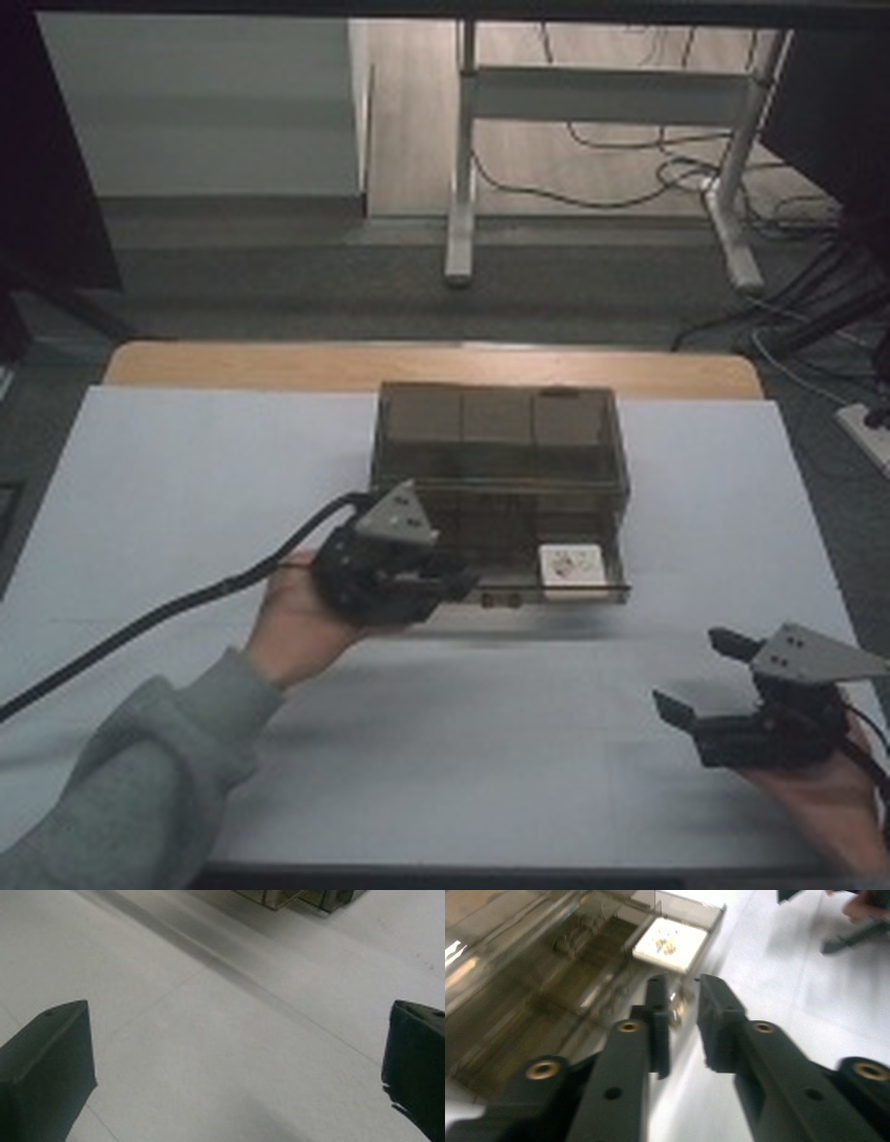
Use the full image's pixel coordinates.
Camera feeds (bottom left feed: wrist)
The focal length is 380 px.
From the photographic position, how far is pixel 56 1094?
76 mm

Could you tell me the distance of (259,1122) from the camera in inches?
5.64

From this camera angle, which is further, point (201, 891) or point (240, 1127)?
point (201, 891)

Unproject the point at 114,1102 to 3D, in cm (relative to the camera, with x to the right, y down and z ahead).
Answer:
(-4.2, 3.4, 14.6)

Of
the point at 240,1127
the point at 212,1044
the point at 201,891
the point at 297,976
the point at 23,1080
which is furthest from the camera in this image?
the point at 201,891

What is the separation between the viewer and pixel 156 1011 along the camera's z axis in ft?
0.571

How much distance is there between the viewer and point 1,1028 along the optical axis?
0.165 meters

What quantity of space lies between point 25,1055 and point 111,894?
184mm

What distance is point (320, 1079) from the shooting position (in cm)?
15.6

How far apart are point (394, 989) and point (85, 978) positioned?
15.4 cm

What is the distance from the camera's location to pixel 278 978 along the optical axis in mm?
190

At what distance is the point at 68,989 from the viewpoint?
0.181 meters

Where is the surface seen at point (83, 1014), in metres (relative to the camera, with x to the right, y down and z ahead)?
(-0.034, 0.000, 0.089)

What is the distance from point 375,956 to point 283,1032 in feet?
0.243

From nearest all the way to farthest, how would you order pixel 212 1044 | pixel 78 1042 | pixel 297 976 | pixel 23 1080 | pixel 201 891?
pixel 23 1080 < pixel 78 1042 < pixel 212 1044 < pixel 297 976 < pixel 201 891

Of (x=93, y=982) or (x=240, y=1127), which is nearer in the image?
(x=240, y=1127)

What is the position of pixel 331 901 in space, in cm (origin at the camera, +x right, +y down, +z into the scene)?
(6.3, -6.6, 21.6)

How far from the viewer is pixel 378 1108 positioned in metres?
0.149

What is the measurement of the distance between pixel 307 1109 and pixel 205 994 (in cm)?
7.1

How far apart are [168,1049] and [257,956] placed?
2.86 inches

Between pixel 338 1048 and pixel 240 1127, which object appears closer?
pixel 240 1127

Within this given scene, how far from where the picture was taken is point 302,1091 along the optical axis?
0.152m

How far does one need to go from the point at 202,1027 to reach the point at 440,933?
14.9cm
